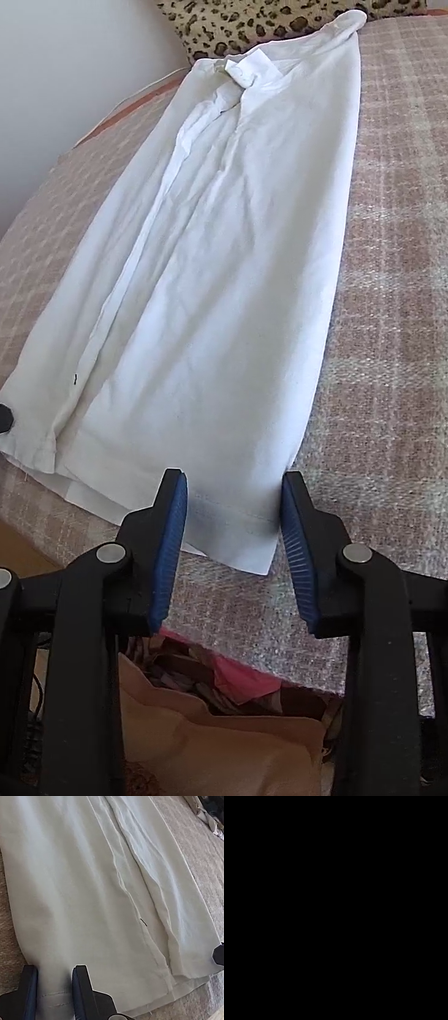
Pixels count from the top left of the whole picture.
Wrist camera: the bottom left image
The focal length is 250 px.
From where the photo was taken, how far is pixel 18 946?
0.125m

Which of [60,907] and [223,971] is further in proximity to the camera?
[223,971]

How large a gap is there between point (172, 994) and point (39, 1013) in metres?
0.115

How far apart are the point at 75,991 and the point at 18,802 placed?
0.462 feet

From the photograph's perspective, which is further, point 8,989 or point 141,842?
point 141,842

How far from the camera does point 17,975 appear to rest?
117 mm

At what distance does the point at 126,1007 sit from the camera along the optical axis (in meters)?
0.153

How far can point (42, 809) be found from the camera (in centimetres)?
18.2

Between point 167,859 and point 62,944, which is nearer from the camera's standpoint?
point 62,944

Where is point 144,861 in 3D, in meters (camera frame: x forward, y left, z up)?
(0.248, -0.033, 0.046)

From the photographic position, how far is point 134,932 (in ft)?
0.600

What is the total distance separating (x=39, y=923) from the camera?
130mm

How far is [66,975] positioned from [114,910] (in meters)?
0.069

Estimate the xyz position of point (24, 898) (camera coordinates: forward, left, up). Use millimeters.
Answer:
(133, 48, 5)

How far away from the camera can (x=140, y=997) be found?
0.163 meters

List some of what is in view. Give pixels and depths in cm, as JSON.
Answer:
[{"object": "long white shirt", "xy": [81, 840], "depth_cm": 19.4}]

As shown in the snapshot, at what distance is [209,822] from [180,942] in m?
0.449

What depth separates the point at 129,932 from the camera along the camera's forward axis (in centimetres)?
18.1
